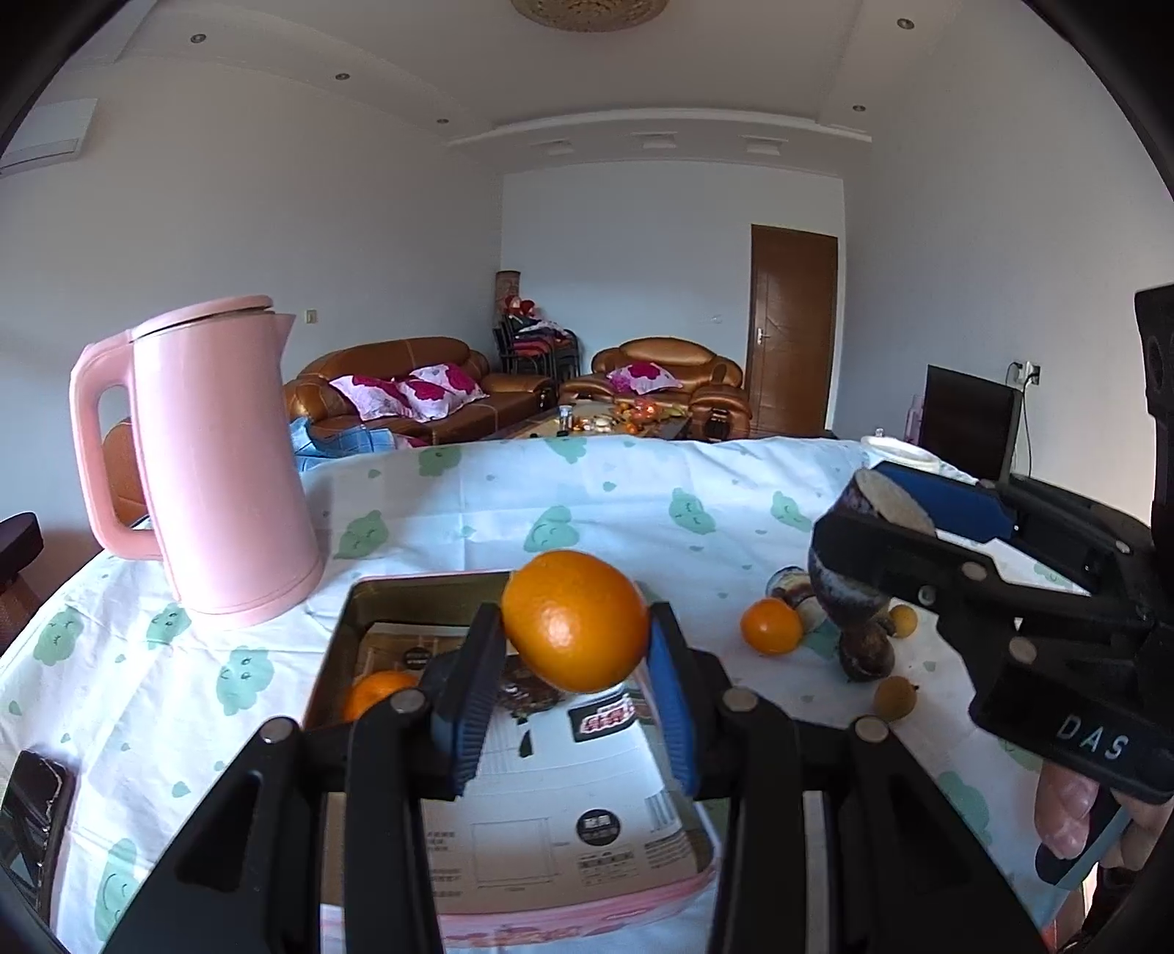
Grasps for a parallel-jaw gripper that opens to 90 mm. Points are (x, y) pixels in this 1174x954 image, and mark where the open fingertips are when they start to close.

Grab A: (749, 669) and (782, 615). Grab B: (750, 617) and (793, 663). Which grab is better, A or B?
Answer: B

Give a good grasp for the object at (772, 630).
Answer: [[726, 622], [812, 655]]

